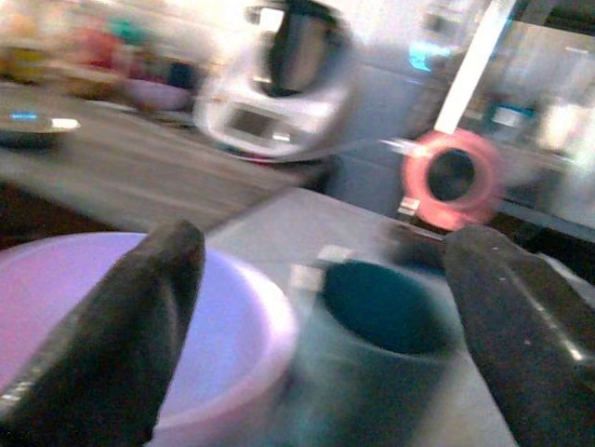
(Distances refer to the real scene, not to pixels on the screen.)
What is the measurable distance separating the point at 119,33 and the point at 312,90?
0.625 metres

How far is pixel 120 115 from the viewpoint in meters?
0.910

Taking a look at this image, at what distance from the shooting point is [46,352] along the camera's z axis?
0.056 meters

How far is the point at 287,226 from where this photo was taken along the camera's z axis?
0.497m

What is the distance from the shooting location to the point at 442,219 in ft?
2.026

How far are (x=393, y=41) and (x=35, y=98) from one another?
823 mm

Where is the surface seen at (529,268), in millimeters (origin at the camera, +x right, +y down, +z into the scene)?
(44, 9, 71)

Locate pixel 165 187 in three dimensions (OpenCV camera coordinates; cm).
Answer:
(-18.8, -4.4, 53.7)

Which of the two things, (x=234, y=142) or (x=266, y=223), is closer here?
(x=266, y=223)

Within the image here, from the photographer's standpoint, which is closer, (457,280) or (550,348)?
(550,348)

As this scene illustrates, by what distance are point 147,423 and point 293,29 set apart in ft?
2.806

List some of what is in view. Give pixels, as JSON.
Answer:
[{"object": "mug", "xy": [376, 327]}, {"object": "bowl", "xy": [214, 317]}]

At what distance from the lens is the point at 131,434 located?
0.065 metres

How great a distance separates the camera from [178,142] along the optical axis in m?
0.814

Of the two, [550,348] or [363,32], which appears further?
[363,32]

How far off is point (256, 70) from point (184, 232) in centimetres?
84.8

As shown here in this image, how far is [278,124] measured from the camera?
0.818m

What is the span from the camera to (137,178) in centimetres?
54.2
